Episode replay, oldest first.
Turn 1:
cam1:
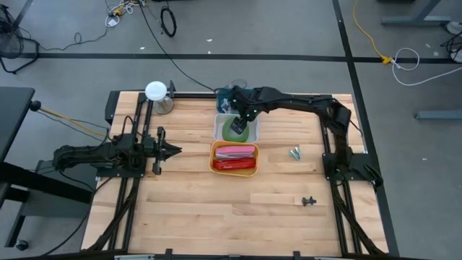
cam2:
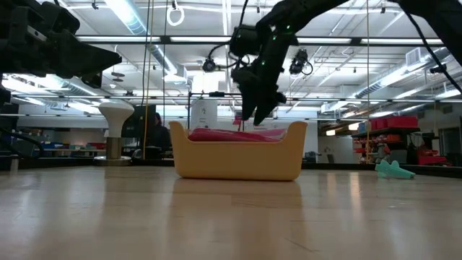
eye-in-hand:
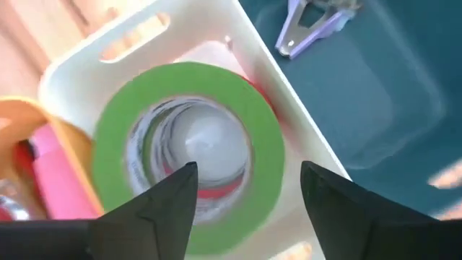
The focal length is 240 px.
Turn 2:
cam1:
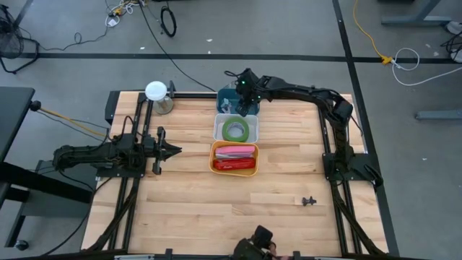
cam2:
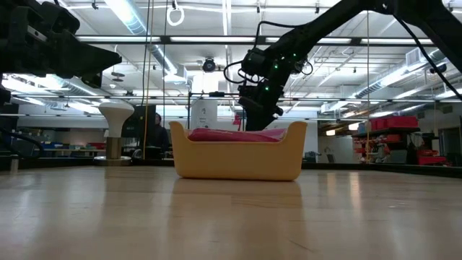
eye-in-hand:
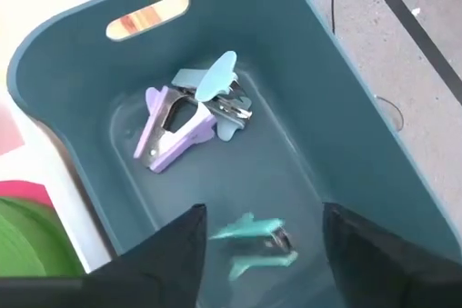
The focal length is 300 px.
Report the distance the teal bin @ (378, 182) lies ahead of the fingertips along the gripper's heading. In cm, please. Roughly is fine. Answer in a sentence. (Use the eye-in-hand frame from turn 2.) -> The axial distance from the jaws to the teal bin @ (378, 182) is 6 cm.
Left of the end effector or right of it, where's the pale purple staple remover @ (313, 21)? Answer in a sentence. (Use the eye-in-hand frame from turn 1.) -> Relative to my fingers, the pale purple staple remover @ (313, 21) is on my right.
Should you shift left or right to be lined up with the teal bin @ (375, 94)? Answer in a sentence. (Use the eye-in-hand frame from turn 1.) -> The teal bin @ (375, 94) is positioned to the gripper's right.
